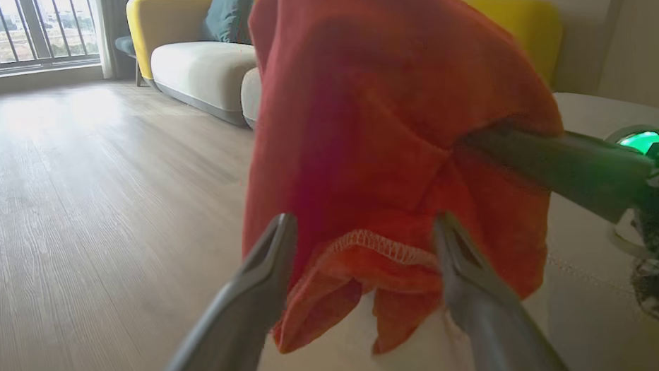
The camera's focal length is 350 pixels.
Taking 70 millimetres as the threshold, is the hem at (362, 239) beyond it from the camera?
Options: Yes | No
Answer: Yes
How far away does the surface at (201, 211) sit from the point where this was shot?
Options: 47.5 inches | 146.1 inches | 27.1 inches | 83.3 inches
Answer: 47.5 inches
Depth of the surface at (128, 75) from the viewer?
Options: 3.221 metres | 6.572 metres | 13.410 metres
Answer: 3.221 metres
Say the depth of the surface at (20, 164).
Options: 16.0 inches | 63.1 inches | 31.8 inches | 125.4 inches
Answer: 63.1 inches
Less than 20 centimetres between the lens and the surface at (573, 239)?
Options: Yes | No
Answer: No
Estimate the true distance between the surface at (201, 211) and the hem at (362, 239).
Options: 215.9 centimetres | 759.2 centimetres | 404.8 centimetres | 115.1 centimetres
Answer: 115.1 centimetres
